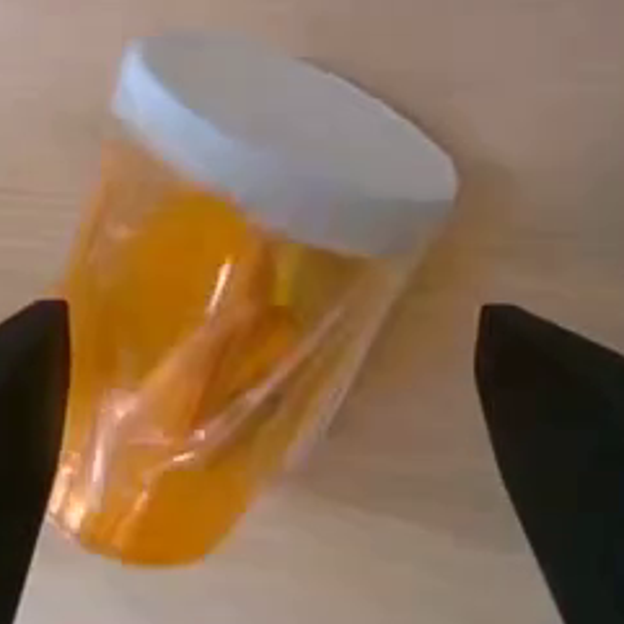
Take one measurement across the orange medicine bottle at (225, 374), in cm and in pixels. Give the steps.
Physical span ≈ 7.5 cm
Endpoints: (178, 562), (305, 63)
Apparent span = √((305 − 178)² + (562 − 63)²) = 515 px
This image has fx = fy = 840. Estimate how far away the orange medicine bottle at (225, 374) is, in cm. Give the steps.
Distance = focal length × physical span / apparent span = 840 × 7.5 / 515 = 12.2 cm
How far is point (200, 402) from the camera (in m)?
0.113
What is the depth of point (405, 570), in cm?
13.4
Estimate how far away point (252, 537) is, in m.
0.149
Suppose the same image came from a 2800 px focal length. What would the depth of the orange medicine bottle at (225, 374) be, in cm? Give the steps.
Distance = focal length × physical span / apparent span = 2800 × 7.5 / 515 = 40.8 cm
